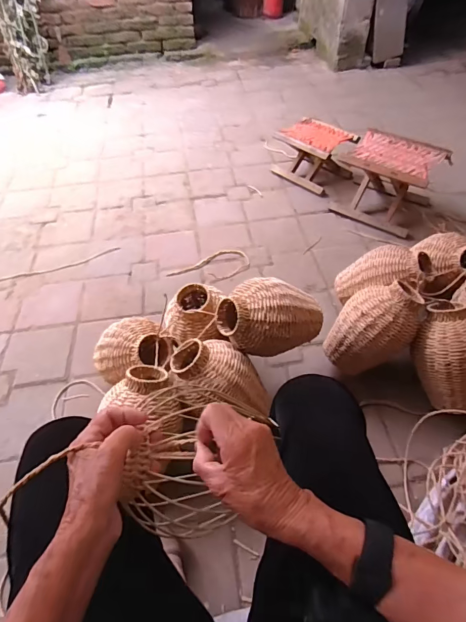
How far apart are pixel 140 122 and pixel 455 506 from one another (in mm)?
2221

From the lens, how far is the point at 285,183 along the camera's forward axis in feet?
5.71

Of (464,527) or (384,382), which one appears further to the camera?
(384,382)

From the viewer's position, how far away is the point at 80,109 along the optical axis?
7.536 ft

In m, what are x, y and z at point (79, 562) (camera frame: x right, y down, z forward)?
(-0.119, 0.196, 0.294)

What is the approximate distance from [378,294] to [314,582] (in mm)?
701

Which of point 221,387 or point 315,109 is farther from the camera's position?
point 315,109

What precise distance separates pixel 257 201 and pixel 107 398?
1.13m

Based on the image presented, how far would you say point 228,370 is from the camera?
0.78 meters

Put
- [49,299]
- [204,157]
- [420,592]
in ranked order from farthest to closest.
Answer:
[204,157] > [49,299] > [420,592]

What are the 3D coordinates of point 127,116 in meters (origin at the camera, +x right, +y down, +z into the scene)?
(-0.613, -1.129, 2.184)

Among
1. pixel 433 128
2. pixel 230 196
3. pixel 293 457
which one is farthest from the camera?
pixel 433 128

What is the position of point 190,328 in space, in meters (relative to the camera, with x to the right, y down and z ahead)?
(-0.100, 0.042, 0.898)

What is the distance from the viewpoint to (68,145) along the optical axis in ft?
6.63

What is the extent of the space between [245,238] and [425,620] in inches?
50.29

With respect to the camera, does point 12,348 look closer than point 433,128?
Yes

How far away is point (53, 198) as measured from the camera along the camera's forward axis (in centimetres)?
171.0

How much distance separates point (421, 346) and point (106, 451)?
81.8 centimetres

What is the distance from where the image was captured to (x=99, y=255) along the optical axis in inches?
55.67

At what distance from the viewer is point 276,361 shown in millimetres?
1085

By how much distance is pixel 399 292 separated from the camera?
2.928ft

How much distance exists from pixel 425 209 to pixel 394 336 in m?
1.02

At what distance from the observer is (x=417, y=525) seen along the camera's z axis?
786mm
